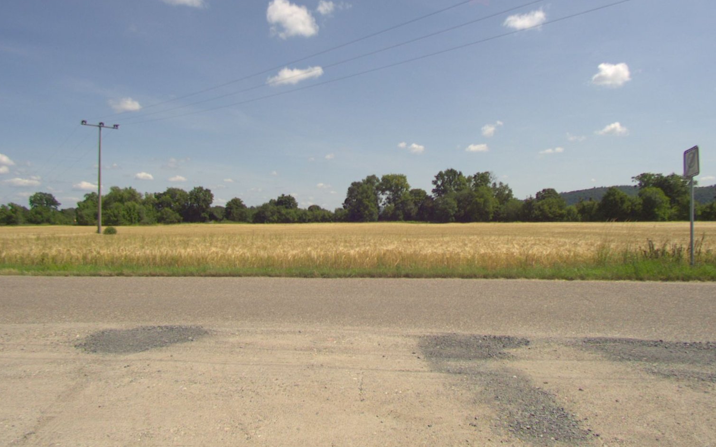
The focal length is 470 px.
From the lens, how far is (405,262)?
12.6m

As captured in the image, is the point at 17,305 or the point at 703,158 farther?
the point at 703,158

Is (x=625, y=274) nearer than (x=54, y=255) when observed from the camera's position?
Yes

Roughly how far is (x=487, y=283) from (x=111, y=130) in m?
55.5

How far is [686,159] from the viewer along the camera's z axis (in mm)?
11360

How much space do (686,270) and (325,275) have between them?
7.68 m

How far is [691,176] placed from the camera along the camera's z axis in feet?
37.2

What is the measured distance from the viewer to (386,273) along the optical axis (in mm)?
10815

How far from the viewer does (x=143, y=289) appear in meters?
9.08

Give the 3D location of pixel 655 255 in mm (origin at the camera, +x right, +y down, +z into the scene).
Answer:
(7032, 725, 11400)

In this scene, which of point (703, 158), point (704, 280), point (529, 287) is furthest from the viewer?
point (703, 158)

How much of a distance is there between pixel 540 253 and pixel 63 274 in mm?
12168

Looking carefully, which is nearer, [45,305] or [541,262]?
[45,305]

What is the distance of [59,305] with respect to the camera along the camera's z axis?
24.9 ft

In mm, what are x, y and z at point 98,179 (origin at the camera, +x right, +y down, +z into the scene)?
(-29495, -4824, 52840)

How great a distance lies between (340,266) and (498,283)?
4513 mm

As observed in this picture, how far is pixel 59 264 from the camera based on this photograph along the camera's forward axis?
1287cm

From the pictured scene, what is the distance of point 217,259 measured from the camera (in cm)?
1314

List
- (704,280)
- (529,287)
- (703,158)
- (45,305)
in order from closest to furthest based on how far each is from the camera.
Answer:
1. (45,305)
2. (529,287)
3. (704,280)
4. (703,158)

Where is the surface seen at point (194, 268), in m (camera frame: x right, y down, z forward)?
(-4.14, 1.10, 11.89)

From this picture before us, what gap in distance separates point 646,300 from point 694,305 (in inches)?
23.6

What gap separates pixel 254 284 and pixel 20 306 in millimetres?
3964

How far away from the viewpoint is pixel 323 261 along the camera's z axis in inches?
500
